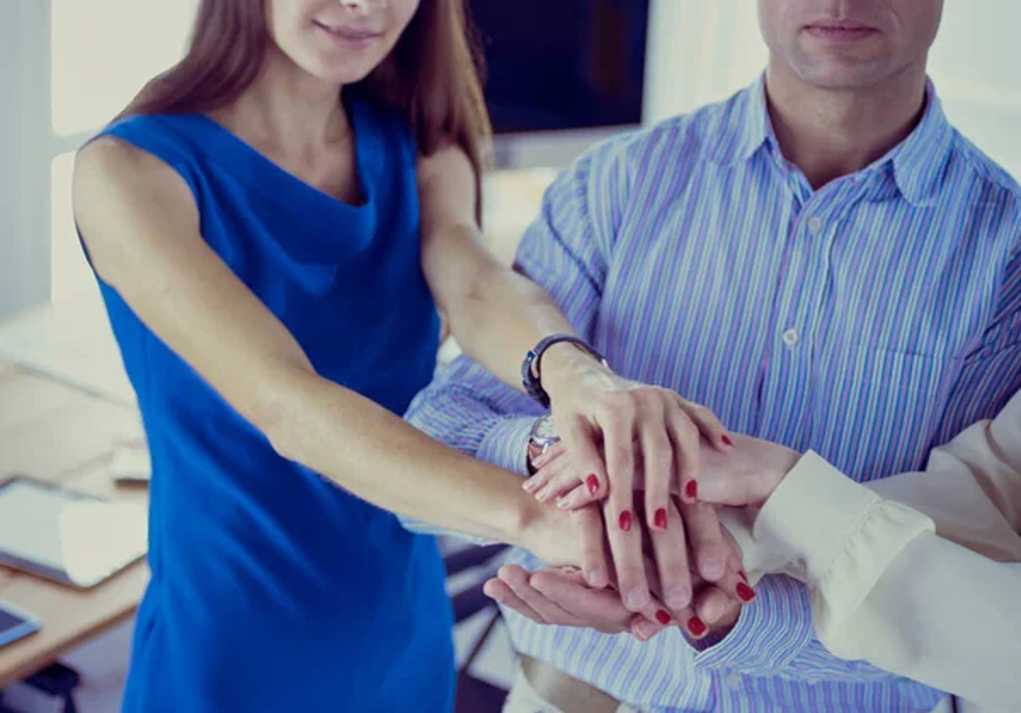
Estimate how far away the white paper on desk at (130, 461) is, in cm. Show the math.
Edge pixels: (109, 466), (150, 466)
True span: about 6.0 cm
Span in the image = 150 - 109 = 41 px
Focal length: about 1190 px
Depth = focal length * true span / span in the image = 1190 * 6.0 / 41 = 174.1 cm
